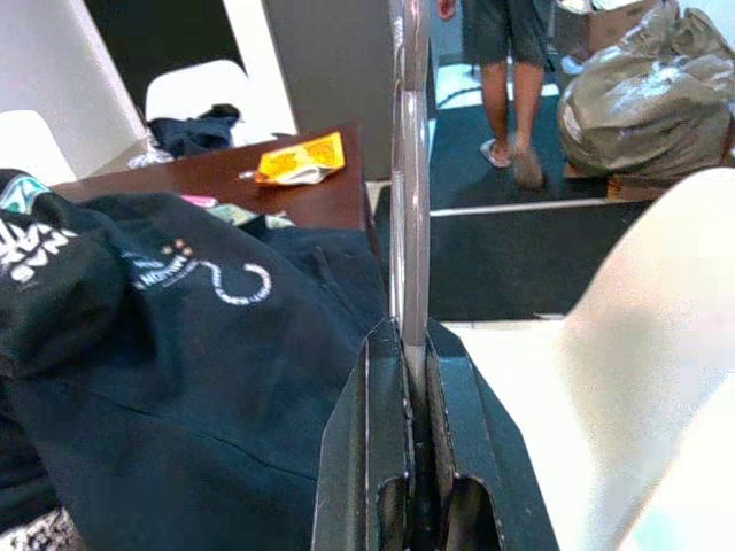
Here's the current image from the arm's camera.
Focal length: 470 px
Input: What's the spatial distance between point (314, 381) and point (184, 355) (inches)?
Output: 2.8 inches
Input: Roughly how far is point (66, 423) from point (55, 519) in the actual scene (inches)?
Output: 1.9 inches
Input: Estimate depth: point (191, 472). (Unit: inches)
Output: 8.0 inches
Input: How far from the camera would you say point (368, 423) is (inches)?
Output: 2.8 inches
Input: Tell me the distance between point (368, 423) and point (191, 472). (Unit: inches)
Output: 6.5 inches
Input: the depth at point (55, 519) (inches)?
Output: 8.5 inches
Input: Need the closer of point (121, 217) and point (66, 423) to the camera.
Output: point (66, 423)
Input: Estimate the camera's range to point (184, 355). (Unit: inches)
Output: 9.6 inches
